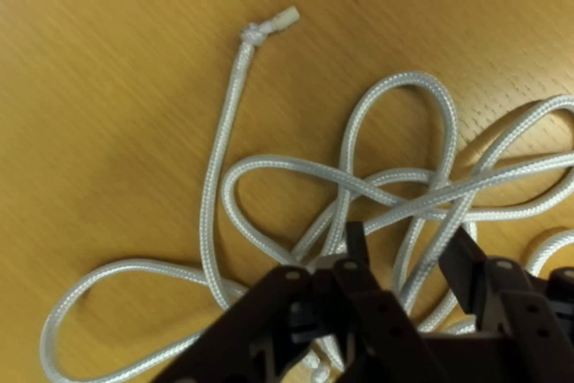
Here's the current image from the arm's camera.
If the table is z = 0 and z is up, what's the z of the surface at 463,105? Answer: 0.0cm
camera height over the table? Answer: 19.3cm
